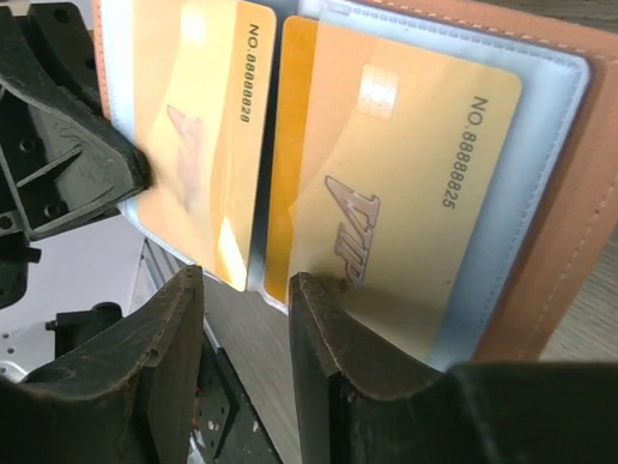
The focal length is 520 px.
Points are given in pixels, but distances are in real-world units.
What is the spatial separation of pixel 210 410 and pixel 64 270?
39.5cm

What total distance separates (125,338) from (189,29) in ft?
0.284

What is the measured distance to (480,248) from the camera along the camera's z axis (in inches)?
4.47

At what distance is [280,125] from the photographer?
0.431ft

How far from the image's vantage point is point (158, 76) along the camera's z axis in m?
0.148

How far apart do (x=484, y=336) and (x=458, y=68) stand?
59 mm

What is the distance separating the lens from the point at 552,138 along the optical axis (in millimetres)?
97

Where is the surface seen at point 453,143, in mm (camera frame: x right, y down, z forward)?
(29, -18, 108)

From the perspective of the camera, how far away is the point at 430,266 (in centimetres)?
12.1

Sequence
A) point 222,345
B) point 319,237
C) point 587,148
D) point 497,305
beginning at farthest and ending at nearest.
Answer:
point 222,345
point 319,237
point 497,305
point 587,148

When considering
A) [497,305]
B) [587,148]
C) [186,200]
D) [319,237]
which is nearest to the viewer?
[587,148]

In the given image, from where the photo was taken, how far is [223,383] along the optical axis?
477mm

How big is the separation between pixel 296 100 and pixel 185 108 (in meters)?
0.039

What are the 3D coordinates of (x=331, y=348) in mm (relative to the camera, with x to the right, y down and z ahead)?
(3, 19, 86)

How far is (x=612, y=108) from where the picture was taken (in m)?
0.092

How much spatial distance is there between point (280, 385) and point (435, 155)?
1.080 ft

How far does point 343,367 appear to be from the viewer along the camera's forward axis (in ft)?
0.253

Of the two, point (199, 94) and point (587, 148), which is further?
point (199, 94)

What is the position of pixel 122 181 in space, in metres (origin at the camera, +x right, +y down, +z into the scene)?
(-0.062, -0.017, 0.167)

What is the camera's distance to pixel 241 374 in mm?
465

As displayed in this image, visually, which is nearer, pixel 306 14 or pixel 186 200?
pixel 306 14

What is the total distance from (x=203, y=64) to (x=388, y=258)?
71 mm

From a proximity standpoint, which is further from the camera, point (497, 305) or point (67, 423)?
point (497, 305)
